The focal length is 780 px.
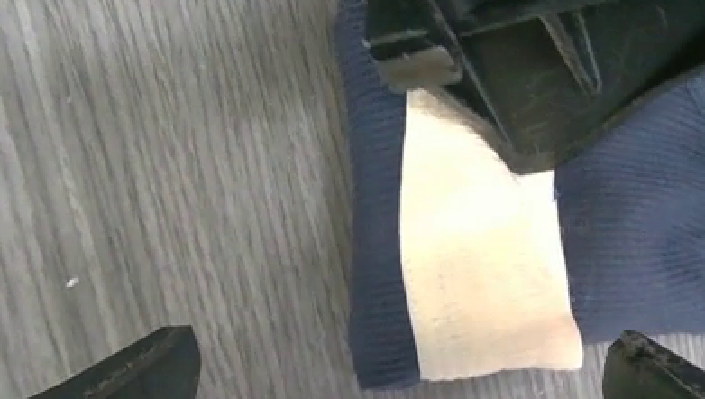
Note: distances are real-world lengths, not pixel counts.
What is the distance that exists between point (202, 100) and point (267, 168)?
20 mm

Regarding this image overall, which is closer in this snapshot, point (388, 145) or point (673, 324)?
point (388, 145)

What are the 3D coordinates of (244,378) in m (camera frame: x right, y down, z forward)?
(-0.024, 0.040, 0.173)

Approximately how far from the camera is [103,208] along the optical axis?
16.4 cm

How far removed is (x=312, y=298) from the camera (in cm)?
17.8

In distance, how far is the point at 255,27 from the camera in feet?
0.569

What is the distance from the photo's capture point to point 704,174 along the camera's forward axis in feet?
0.597

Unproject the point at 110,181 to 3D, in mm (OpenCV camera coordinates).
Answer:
(-49, -3, 164)

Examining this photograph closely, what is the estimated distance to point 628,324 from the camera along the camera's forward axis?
18.5cm

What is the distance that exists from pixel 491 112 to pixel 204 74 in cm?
6.1

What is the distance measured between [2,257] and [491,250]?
0.321ft

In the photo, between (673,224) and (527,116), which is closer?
(527,116)

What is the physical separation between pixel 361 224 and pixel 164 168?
4.3 cm

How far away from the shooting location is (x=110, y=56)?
0.164m

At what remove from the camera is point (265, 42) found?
174mm

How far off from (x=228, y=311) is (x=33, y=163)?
0.162 ft

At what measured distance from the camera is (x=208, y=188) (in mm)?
171

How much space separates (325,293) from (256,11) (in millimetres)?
64

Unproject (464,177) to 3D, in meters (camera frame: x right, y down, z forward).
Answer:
(0.023, -0.004, 0.162)

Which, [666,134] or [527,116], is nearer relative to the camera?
[527,116]

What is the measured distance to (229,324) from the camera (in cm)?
17.2
